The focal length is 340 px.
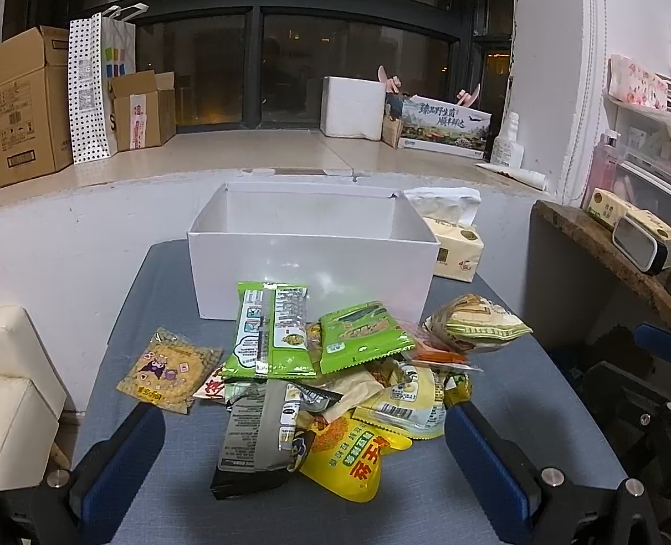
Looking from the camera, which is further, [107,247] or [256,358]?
[107,247]

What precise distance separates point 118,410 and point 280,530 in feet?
0.65

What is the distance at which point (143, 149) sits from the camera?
2.399 ft

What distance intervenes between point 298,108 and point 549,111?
761 mm

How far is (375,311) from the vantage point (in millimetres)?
356

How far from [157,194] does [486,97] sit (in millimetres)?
1062

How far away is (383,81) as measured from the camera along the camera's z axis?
0.95 meters

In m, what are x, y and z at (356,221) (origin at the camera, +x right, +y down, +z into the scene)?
(0.035, -0.085, 0.567)

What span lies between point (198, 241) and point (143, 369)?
15.0cm

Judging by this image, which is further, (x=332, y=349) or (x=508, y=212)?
(x=508, y=212)

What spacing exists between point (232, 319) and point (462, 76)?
1.15m

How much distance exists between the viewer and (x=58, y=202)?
1.565ft

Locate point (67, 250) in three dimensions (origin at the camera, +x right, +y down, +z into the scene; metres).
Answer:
(-0.530, -0.059, 0.526)

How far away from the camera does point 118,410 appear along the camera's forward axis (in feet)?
0.88

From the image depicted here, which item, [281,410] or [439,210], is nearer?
[281,410]

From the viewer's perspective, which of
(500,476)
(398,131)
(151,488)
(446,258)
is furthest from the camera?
(398,131)

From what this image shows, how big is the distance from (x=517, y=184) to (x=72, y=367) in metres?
1.25

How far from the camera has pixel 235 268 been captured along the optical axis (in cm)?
37.2

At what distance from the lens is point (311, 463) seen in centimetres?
24.8

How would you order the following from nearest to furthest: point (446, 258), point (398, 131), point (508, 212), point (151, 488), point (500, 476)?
point (500, 476), point (151, 488), point (446, 258), point (508, 212), point (398, 131)

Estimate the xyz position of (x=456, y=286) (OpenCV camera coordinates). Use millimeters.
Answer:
(200, 20, 536)

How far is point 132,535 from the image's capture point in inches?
6.57

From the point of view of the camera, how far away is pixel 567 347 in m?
1.11
